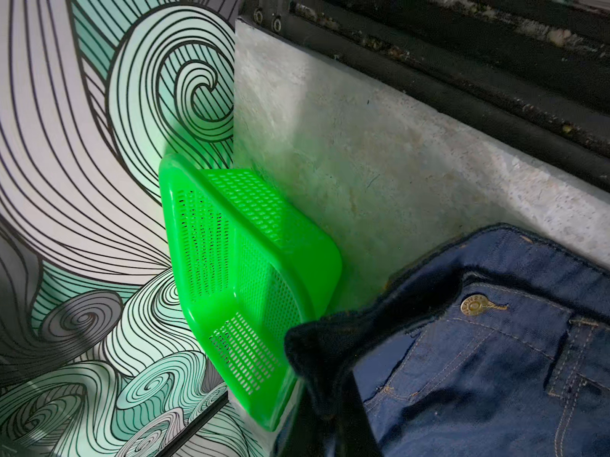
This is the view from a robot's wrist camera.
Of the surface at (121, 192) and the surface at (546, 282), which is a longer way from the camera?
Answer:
The surface at (121, 192).
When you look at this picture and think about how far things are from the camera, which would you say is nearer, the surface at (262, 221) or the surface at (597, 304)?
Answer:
The surface at (597, 304).
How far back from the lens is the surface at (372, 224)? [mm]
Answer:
252 mm.
